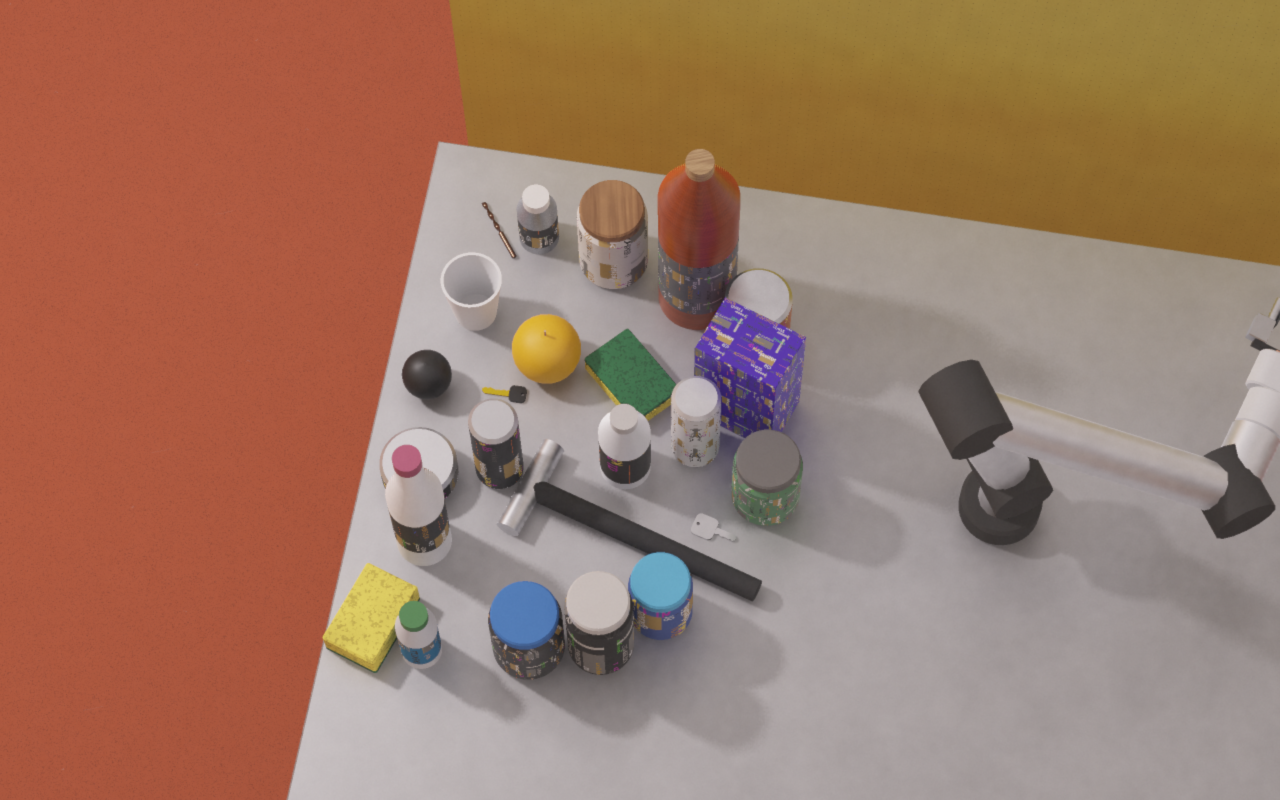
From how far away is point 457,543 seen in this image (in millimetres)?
3039

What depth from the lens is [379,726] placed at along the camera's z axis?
295.5cm

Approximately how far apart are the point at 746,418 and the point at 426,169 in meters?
1.121

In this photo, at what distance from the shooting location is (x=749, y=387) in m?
2.959

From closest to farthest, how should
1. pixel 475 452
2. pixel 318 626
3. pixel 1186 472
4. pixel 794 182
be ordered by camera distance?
pixel 1186 472
pixel 475 452
pixel 794 182
pixel 318 626

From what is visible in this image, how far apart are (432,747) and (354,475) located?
36.57 inches

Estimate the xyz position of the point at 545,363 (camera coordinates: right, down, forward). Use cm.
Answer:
(-10.4, -4.0, 306.0)

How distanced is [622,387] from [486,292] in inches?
7.81

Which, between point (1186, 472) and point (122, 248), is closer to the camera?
point (1186, 472)

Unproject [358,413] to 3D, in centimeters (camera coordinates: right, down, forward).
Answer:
(-38.9, 1.9, 385.7)

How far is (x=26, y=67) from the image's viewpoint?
13.412ft

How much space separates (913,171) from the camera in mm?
3406

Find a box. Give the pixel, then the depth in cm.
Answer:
(751, 368), 293.6 cm

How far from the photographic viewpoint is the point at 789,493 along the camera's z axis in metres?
2.973

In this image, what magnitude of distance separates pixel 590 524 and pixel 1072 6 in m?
0.766

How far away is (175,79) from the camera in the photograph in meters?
4.077

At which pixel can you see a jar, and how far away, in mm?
(766,477), 2954 mm

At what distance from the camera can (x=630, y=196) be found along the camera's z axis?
10.065 feet
